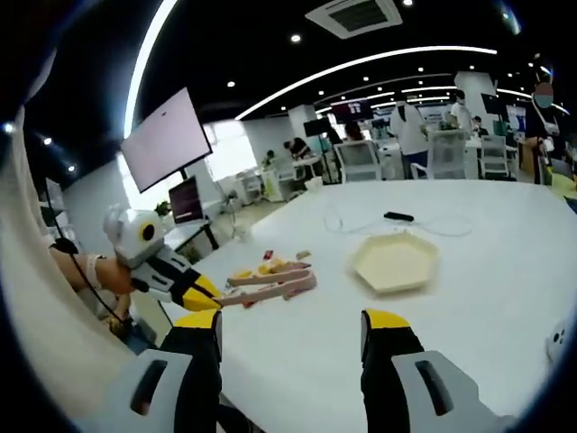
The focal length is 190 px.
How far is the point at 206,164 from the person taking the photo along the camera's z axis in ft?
15.434

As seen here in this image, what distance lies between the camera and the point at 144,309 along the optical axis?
169.9 centimetres

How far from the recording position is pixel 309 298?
16.01 inches

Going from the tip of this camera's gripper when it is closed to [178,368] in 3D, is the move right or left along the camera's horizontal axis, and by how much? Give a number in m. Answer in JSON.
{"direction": "left", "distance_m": 0.054}

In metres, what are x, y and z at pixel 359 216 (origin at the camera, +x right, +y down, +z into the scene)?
(0.263, -0.029, 0.713)

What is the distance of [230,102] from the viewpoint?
13.089 feet

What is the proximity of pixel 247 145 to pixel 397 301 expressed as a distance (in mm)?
5972

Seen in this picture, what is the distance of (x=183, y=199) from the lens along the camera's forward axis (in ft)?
3.064

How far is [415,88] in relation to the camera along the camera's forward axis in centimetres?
391.6

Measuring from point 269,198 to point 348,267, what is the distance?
13.884 feet

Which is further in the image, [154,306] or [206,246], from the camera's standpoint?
[206,246]

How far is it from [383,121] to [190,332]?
6.008 meters

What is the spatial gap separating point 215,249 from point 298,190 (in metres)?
3.448

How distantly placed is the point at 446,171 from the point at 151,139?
2.167 m

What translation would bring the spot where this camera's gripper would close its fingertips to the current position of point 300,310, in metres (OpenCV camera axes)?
(0.008, 0.130, 0.250)

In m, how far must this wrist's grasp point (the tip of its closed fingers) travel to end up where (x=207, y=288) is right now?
0.157

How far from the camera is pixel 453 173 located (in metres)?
1.239

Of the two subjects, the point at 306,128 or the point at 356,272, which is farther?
the point at 306,128

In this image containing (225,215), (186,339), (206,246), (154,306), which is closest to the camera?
(186,339)

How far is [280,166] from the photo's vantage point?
157.39 inches

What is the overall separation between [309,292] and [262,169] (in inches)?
172.05

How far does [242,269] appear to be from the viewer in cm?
60.7

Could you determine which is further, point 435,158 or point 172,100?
point 435,158

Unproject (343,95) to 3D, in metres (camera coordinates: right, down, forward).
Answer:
(1.717, -4.222, 5.088)

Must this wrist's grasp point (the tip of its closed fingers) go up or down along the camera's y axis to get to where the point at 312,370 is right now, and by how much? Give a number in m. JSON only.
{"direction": "down", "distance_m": 0.182}

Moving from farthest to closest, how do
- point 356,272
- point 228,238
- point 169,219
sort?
1. point 228,238
2. point 169,219
3. point 356,272

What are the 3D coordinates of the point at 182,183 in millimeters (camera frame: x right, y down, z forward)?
(-597, -219, 911)
